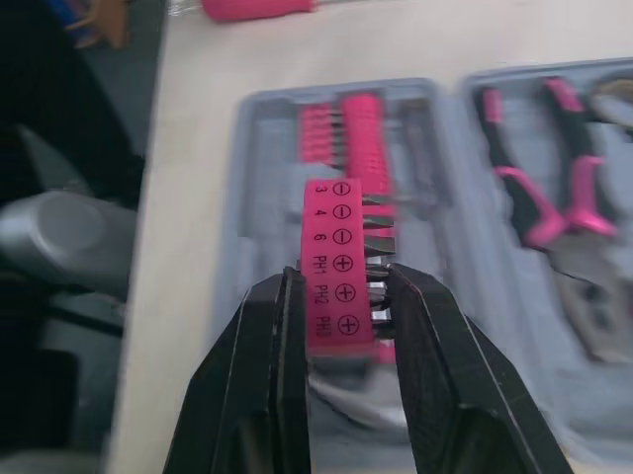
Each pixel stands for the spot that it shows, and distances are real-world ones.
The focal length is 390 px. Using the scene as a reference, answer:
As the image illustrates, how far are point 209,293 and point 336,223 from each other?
10.1 cm

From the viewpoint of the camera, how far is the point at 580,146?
0.604ft

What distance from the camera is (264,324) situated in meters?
0.069

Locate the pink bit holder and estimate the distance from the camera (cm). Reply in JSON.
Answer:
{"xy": [335, 248], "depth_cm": 10.2}

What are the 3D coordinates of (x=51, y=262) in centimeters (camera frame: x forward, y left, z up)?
(33.1, 22.9, -1.9)

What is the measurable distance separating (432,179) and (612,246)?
0.265 ft

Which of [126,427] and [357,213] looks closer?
[357,213]

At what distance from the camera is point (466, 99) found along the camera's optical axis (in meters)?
0.213

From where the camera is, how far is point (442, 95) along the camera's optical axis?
220 millimetres

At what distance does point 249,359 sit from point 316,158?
5.98 inches

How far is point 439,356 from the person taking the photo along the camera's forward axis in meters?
0.063

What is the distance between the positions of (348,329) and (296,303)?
0.061 feet

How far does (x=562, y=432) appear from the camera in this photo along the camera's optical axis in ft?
0.423

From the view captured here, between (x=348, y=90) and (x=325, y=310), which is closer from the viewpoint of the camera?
(x=325, y=310)

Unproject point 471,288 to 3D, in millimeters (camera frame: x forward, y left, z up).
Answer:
(159, -63, -20)

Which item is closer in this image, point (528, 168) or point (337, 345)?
point (337, 345)

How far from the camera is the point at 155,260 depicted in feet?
0.657

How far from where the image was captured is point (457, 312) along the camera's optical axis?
0.071m
